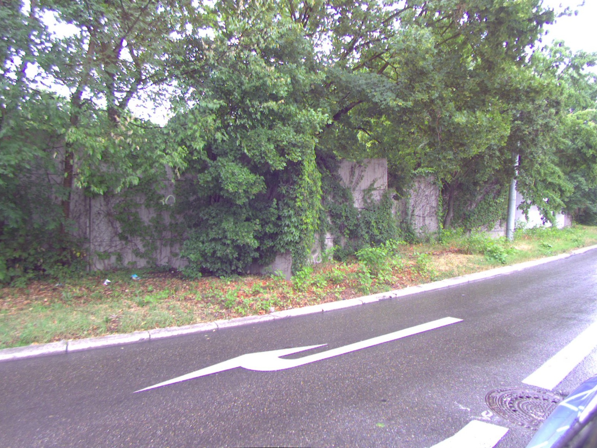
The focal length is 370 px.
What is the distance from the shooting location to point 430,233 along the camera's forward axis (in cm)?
1575

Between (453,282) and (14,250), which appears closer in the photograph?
(14,250)

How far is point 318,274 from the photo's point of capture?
809 centimetres

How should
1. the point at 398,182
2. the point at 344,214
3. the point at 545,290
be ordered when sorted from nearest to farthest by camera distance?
the point at 545,290
the point at 344,214
the point at 398,182

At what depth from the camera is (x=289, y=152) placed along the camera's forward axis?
7274 millimetres

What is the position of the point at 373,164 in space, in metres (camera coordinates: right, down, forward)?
(2.41, -1.85, 12.19)

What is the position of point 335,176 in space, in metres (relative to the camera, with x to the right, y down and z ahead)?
(1.16, -1.46, 11.82)

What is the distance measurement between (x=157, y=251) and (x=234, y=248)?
9.41 ft

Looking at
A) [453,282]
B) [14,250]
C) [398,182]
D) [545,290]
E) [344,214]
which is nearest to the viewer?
[14,250]

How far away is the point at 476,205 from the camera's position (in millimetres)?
19619

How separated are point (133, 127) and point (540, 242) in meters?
18.7

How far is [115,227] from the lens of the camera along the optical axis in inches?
345

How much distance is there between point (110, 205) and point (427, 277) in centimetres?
799

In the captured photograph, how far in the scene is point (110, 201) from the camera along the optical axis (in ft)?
28.3

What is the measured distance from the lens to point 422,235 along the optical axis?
52.2 feet

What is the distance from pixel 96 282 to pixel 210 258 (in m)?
2.32

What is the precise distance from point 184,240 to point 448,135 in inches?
286

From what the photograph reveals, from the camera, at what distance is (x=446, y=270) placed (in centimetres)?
1000

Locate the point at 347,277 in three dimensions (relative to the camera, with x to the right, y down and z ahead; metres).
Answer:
(1.10, 1.17, 8.52)

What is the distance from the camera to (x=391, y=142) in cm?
1458

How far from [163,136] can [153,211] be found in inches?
153

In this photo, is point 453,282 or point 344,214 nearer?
point 453,282

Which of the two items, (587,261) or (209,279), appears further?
(587,261)
